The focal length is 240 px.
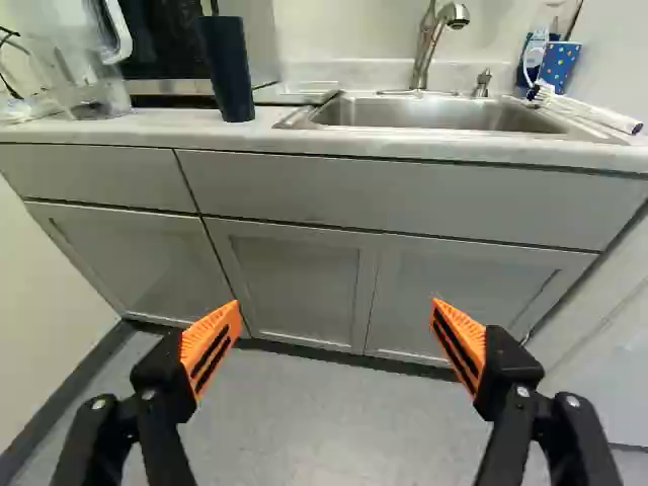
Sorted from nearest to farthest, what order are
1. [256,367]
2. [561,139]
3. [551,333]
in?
[561,139], [551,333], [256,367]

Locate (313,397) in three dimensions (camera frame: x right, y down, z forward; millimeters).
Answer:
(-73, 499, 831)

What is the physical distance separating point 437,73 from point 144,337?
1.522 metres

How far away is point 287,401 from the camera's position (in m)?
0.821

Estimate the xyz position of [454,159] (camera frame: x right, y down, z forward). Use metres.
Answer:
(0.210, -0.165, 0.422)

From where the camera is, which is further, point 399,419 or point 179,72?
point 399,419

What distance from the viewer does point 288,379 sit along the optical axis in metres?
0.877

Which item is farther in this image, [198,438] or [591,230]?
[198,438]

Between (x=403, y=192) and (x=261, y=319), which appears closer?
(x=403, y=192)

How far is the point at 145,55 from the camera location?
0.562m

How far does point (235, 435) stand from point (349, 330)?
48.4cm

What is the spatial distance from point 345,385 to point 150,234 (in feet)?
2.565

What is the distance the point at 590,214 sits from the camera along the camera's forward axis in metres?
0.437

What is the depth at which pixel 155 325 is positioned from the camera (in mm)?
1053

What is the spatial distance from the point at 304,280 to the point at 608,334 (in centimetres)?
68.4

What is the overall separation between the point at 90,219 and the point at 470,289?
1.017 meters

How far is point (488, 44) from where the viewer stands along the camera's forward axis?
2.486 feet

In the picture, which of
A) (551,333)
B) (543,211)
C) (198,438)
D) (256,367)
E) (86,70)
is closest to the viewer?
(543,211)

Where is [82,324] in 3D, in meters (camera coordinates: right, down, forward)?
(-0.956, 0.270, 0.888)

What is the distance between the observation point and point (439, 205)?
1.551ft

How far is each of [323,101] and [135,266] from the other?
2.449 ft

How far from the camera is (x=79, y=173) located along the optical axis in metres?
0.570

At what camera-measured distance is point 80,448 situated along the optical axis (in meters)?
0.082
